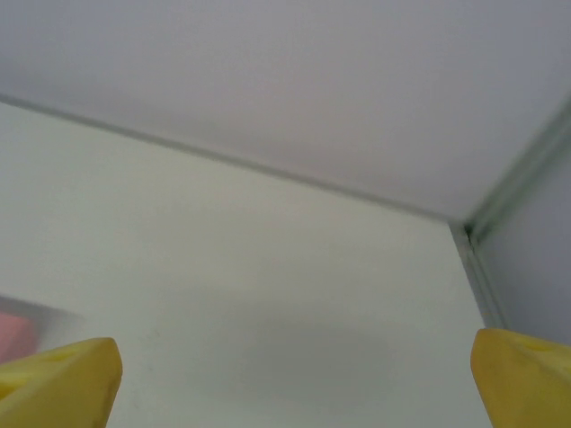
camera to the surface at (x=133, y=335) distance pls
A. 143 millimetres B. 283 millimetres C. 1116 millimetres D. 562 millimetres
B
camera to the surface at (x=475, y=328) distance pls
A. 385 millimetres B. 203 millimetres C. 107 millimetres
A
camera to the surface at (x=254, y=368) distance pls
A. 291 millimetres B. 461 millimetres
A
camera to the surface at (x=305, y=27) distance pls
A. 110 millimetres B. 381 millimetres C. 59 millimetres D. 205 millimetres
B
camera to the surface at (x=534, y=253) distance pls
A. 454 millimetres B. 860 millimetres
A
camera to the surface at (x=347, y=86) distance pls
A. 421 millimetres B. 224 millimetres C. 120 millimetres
A
